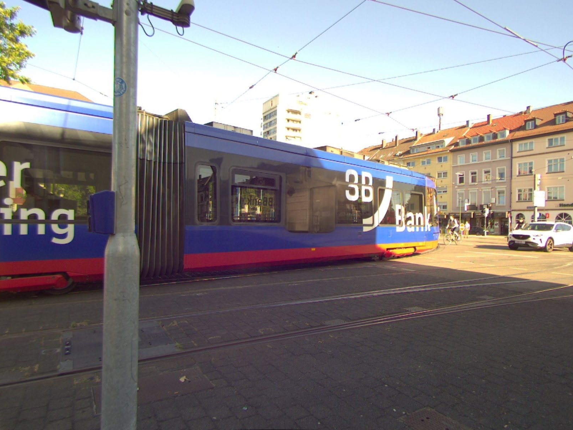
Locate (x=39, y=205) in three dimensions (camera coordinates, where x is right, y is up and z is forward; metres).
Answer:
(-3.96, 0.14, 5.55)

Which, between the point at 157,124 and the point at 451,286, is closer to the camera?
the point at 157,124

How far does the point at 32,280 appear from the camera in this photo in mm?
5459

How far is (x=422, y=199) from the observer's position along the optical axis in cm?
1424

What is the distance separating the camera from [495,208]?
56392 millimetres

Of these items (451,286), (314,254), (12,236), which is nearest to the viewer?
(12,236)

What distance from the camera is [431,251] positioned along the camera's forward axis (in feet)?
51.2

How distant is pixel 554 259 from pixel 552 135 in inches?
1952

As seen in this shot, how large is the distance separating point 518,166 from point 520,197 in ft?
15.1

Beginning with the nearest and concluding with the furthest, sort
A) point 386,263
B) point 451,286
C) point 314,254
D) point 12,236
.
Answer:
1. point 12,236
2. point 451,286
3. point 314,254
4. point 386,263

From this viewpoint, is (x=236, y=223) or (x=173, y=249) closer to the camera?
(x=173, y=249)

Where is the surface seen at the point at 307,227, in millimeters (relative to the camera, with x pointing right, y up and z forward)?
(550, -313, 9508)

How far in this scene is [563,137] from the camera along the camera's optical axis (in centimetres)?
5016

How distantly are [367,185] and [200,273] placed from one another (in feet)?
20.0

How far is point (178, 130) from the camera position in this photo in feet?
23.4

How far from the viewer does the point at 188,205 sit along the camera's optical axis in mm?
7240

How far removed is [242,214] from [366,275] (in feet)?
10.8

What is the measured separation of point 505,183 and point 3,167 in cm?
6431

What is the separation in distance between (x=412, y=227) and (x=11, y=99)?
12383 millimetres

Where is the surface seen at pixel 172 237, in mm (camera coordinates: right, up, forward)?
(-2276, -430, 6923)

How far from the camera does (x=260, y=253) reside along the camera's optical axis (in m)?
8.45

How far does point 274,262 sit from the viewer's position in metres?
8.81

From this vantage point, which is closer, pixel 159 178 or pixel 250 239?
pixel 159 178
